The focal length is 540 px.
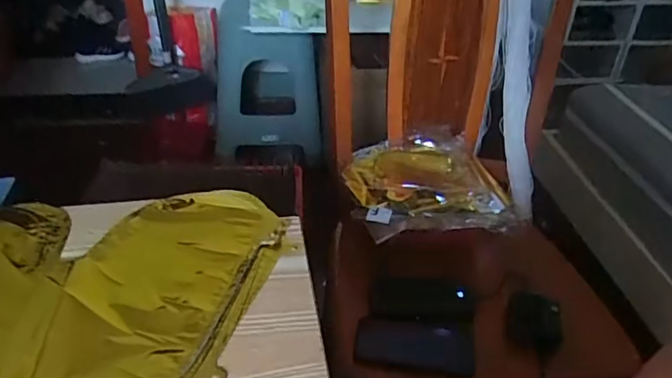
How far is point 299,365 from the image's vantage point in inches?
13.57

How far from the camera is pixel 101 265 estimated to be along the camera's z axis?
1.341ft

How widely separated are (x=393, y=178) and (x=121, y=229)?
0.583 m

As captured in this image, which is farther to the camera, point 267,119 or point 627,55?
point 627,55

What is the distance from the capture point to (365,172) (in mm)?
970

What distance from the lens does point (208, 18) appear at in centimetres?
185.9

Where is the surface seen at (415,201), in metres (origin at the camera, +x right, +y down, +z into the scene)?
(0.128, 0.020, 0.875)

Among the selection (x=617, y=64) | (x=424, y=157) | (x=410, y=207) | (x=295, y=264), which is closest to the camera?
(x=295, y=264)

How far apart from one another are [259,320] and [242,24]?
60.82 inches

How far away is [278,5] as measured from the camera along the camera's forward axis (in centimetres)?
166.2

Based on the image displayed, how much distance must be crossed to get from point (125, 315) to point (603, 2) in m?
2.317

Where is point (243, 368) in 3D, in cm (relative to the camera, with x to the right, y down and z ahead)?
(-6.0, 11.5, 34.2)

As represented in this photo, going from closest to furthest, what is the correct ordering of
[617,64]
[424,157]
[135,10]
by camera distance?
[424,157] → [135,10] → [617,64]

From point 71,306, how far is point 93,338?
3.5 cm

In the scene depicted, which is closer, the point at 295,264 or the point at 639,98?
the point at 295,264

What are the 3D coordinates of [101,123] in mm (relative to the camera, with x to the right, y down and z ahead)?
(-916, -255, 2086)

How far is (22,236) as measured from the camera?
17.28 inches

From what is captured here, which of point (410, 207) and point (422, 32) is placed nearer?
point (410, 207)

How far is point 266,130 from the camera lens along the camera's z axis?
2003 mm

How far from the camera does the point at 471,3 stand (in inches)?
40.47

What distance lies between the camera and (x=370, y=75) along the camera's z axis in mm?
1620

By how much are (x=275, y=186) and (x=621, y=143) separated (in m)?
1.178
